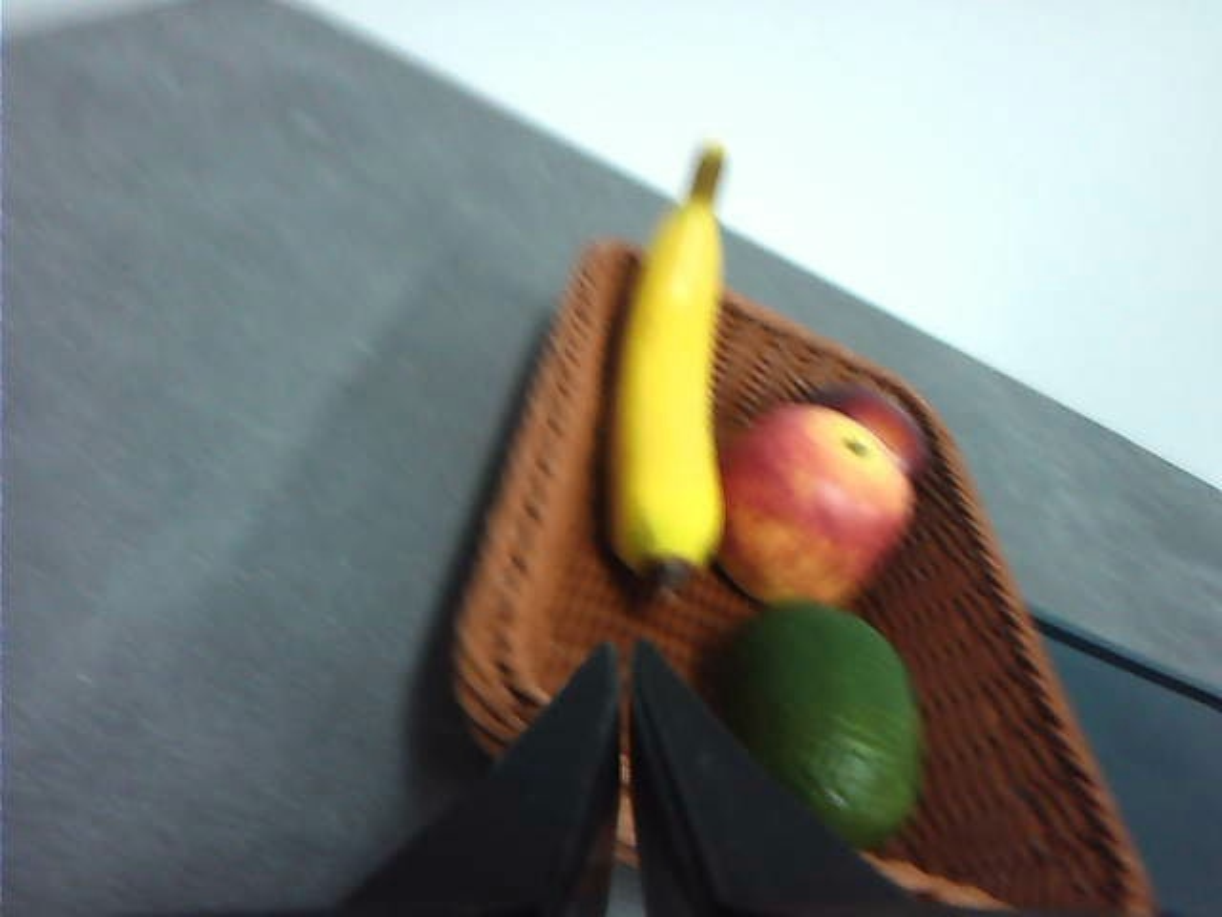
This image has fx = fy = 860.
Jaw opening for the yellow banana @ (669, 511), in centimetres? Leave out the unit.
3.6
Can you see whether the red-yellow apple @ (854, 400) or the yellow banana @ (669, 511) is farther from the camera?
red-yellow apple
Say the depth of the brown wicker basket @ (1016, 822). Give it in centimetres. Leave out the unit.
26.0
